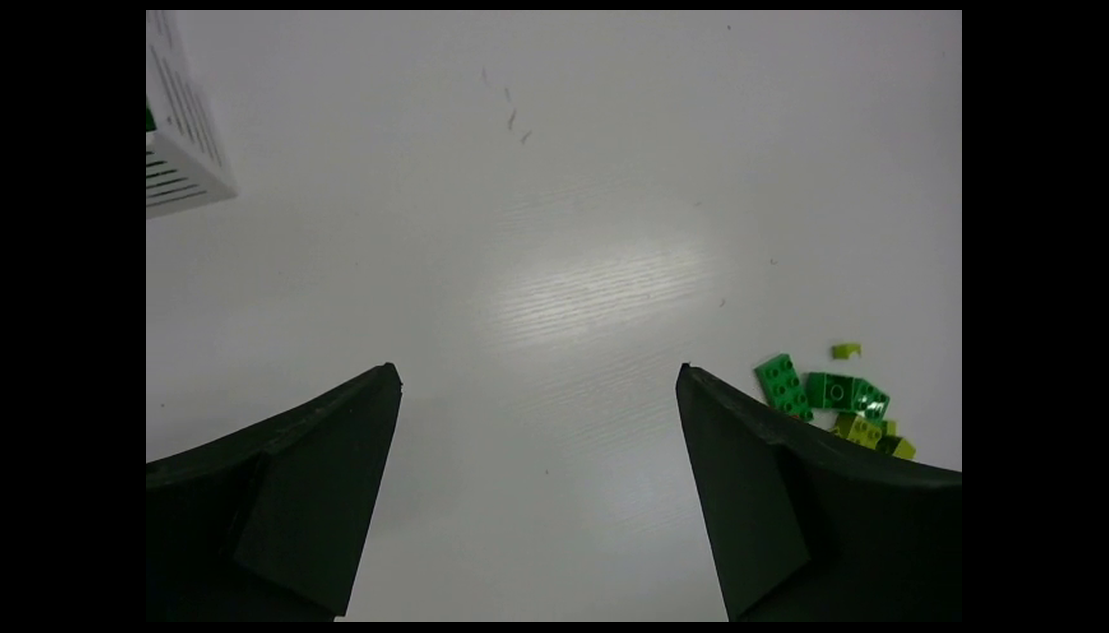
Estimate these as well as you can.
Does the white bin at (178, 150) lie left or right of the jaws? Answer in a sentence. From the hand's current position, the white bin at (178, 150) is to the left.
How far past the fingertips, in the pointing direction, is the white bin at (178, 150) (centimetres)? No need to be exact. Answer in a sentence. In the pointing direction, the distance still to close between the jaws and the white bin at (178, 150) is 15 cm.
